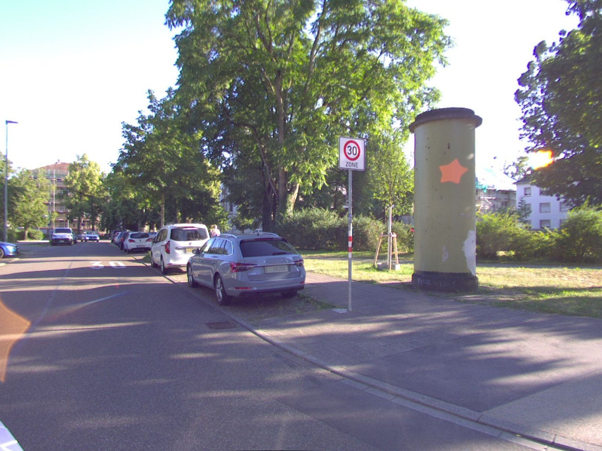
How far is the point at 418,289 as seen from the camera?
354 inches

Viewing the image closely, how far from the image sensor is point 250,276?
281 inches

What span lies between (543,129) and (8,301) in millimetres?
60619

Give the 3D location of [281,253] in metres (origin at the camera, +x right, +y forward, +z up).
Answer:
(-0.39, 7.50, -0.53)

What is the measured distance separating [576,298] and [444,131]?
13.8ft

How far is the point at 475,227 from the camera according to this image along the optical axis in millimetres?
8943

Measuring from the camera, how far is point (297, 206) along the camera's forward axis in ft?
96.9

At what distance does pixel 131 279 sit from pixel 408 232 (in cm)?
1401

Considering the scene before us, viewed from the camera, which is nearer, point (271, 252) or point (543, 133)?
point (271, 252)

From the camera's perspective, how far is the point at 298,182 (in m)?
23.0

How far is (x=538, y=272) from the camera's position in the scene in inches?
496

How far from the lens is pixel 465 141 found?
892cm

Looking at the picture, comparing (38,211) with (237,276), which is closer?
(237,276)

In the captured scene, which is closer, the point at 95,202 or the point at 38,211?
the point at 38,211

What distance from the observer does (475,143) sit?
9.15 meters

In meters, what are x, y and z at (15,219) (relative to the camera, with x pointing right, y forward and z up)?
(-41.38, 51.81, 0.87)

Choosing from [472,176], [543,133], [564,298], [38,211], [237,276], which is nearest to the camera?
[237,276]

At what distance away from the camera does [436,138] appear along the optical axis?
897 cm

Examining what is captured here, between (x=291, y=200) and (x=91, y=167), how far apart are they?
65132 mm

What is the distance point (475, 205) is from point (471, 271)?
4.97 feet

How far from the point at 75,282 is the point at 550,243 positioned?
19223 millimetres

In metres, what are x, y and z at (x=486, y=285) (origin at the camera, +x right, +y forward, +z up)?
(4.59, 9.67, -1.46)

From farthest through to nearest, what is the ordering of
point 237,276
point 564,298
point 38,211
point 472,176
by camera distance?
point 38,211, point 472,176, point 564,298, point 237,276
